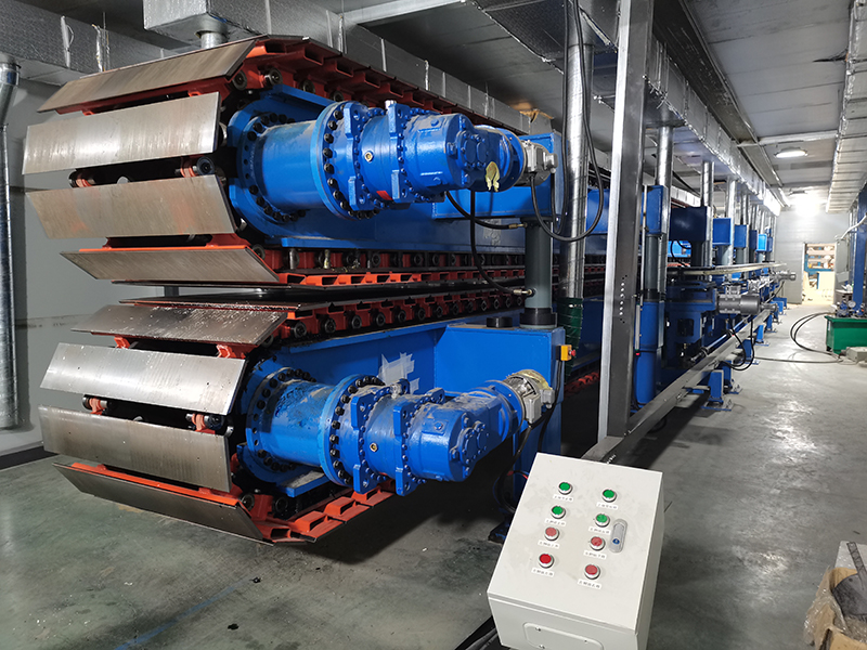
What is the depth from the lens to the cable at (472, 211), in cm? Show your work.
Edge pixels: (446, 192), (523, 227)
Real size across the view: about 43.2 cm
Size in the image = sqrt((523 - 446)^2 + (227 - 192)^2) = 85 px
Focal length: about 650 px
Depth = focal length * real size / size in the image = 650 * 43.2 / 85 = 330.4 cm
